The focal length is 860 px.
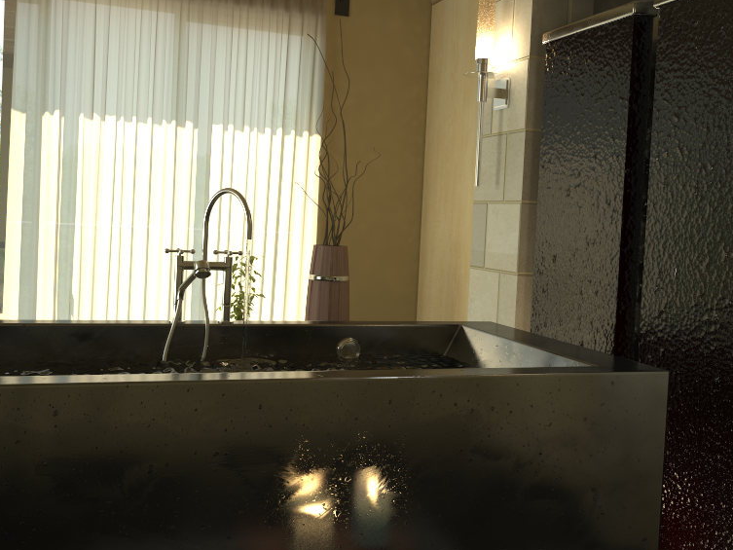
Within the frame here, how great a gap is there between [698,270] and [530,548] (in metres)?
1.03

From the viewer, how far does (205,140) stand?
5026mm

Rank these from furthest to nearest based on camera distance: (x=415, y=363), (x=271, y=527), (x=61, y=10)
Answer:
(x=61, y=10)
(x=415, y=363)
(x=271, y=527)

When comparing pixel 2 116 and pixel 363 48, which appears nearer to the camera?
pixel 2 116

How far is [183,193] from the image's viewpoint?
16.4 feet

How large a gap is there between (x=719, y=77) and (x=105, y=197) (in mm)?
3413

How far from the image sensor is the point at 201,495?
1967 mm

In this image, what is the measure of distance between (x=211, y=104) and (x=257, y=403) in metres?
3.33

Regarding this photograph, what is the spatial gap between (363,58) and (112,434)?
12.7ft

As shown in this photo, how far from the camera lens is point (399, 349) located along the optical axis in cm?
316

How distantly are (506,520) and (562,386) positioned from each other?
37cm

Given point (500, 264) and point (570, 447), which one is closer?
point (570, 447)

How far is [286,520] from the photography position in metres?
2.04

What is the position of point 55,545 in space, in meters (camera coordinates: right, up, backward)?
(-0.66, -0.58, -1.87)

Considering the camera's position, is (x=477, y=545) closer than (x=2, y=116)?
Yes

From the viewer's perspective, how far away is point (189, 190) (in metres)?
5.01

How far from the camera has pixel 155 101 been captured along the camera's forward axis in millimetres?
4901

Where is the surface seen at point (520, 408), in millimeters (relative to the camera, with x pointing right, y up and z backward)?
(397, -343, -2226)

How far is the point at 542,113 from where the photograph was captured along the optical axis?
11.7 ft

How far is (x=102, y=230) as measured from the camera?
192 inches

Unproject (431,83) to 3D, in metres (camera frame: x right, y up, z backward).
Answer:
(0.41, 1.21, -5.43)

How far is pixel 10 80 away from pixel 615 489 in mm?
4008

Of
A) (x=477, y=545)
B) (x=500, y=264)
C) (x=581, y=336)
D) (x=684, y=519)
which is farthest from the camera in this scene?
(x=500, y=264)
